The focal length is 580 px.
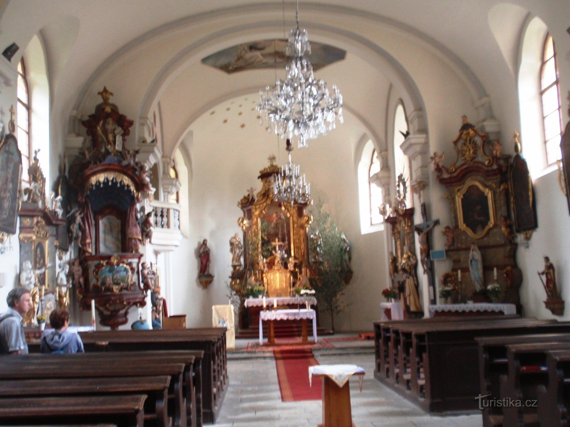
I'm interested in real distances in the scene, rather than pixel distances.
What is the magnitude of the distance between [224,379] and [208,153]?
11995 millimetres

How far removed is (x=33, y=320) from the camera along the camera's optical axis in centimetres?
847

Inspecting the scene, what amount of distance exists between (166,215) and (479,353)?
11530mm

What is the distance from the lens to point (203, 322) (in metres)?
18.0

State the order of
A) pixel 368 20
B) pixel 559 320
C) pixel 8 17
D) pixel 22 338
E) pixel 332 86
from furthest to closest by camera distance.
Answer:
pixel 332 86 > pixel 368 20 > pixel 559 320 > pixel 8 17 > pixel 22 338

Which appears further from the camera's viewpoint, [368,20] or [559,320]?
[368,20]

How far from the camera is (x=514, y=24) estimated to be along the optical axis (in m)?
10.7

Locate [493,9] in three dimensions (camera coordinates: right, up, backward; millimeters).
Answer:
(3676, 3606, -10288)

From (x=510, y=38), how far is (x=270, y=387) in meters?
7.69

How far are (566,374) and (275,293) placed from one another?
42.5 ft

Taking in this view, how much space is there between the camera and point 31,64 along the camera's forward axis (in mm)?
10129

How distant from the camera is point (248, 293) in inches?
597

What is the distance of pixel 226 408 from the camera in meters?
6.60

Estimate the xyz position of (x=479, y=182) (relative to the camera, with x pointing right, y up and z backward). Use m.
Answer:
(3.81, 0.61, -11.36)

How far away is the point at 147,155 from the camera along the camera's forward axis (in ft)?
39.3

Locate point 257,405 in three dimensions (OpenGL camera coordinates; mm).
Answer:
(-316, -2229, -6672)

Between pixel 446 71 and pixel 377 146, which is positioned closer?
pixel 446 71

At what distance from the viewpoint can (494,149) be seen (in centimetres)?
1126

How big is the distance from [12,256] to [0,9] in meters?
3.26

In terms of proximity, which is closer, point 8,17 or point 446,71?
point 8,17

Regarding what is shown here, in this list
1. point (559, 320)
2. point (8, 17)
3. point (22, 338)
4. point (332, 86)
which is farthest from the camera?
point (332, 86)

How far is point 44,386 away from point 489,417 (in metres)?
3.33

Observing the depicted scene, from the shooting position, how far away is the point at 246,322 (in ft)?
55.2
